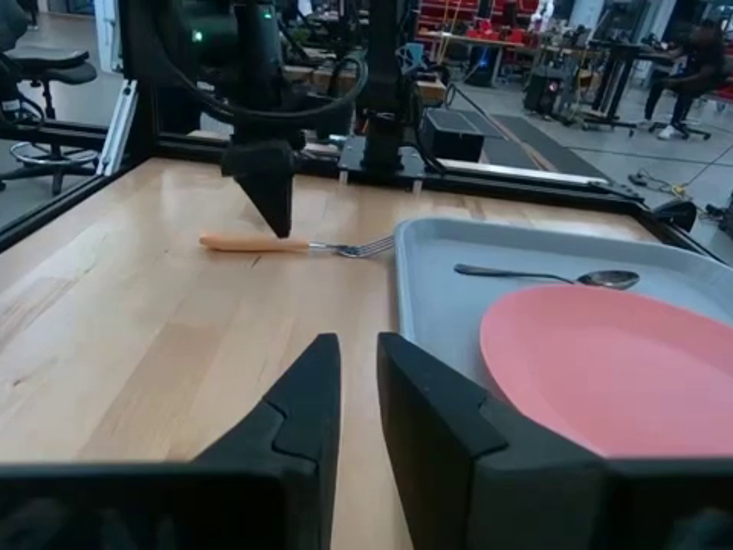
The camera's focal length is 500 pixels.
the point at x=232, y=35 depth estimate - 14.6in
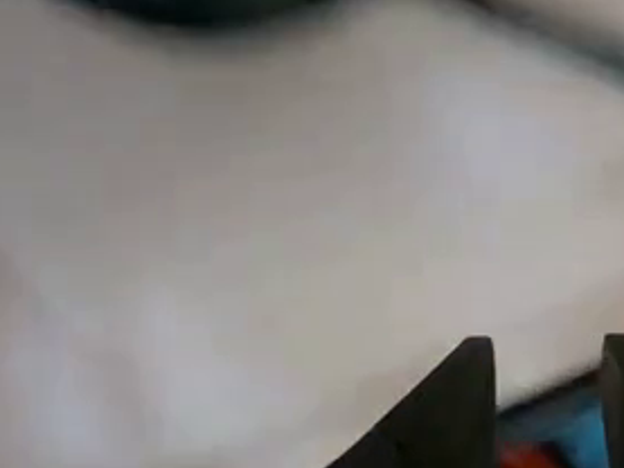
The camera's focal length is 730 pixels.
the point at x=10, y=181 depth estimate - 5.0in
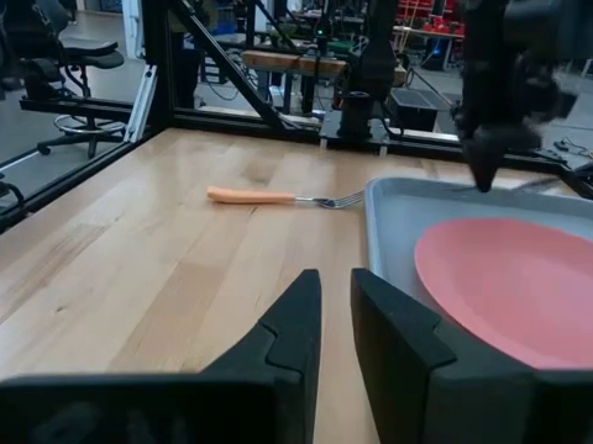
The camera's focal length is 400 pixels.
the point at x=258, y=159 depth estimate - 24.8in
